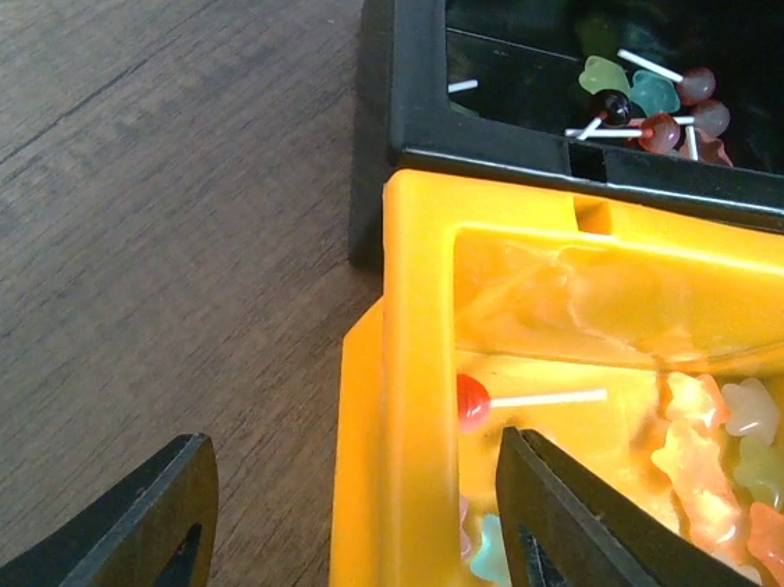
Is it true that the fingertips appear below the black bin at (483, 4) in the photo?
yes
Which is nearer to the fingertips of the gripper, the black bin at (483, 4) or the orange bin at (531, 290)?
the orange bin
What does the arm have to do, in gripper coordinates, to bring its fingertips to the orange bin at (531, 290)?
3.5 cm to the right, then 2.1 cm up, then 2.7 cm forward
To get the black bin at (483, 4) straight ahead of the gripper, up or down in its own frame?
up
